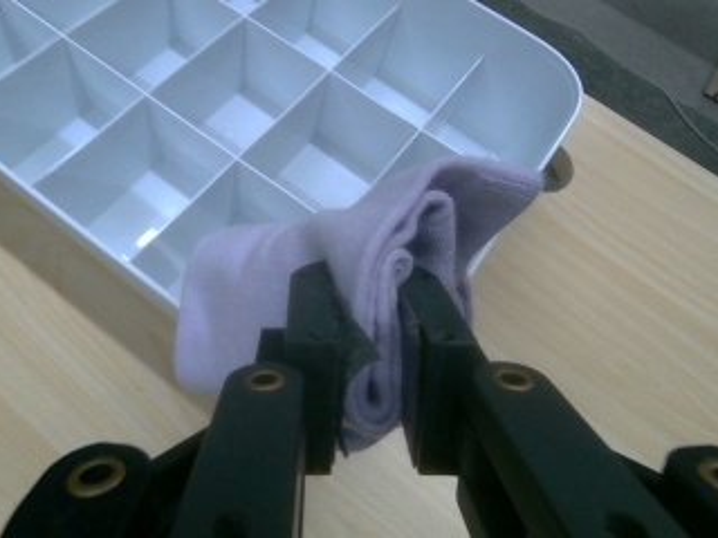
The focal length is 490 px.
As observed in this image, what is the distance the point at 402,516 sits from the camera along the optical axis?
241mm

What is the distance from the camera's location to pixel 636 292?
1.047ft

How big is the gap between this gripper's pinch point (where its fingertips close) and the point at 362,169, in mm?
212

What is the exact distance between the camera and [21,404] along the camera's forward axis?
226 millimetres

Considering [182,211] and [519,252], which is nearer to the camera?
[182,211]

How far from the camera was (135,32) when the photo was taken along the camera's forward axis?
0.963 ft

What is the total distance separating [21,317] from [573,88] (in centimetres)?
31.7

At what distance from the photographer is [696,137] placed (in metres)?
1.25

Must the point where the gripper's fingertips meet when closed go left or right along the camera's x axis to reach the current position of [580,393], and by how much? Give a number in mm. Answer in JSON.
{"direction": "right", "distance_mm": 125}

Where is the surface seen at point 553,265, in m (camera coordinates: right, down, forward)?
(0.120, -0.002, 0.315)

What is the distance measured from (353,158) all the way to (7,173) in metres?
0.19

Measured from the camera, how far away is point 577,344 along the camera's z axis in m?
0.30

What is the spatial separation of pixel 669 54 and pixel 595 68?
232mm

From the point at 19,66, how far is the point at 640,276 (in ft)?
1.25

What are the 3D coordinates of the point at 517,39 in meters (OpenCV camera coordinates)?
(0.087, -0.128, 0.280)

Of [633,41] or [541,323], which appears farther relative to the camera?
[633,41]

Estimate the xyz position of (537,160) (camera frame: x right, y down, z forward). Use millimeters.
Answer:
(92, -57, 262)

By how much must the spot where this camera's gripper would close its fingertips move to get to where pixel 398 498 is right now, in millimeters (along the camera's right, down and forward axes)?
(21, 108, 132)

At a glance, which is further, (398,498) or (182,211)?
(398,498)

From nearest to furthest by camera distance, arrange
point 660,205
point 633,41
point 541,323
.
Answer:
1. point 541,323
2. point 660,205
3. point 633,41

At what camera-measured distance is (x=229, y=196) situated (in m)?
0.26

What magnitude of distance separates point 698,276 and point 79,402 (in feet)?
1.24

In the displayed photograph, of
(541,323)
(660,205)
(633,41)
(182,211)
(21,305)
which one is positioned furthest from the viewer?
(633,41)

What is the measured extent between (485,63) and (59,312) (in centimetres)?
28.3

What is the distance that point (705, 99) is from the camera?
4.299 feet

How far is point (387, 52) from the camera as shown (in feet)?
1.08

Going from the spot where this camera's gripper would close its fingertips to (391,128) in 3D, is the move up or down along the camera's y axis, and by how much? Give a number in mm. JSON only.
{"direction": "up", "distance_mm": 85}
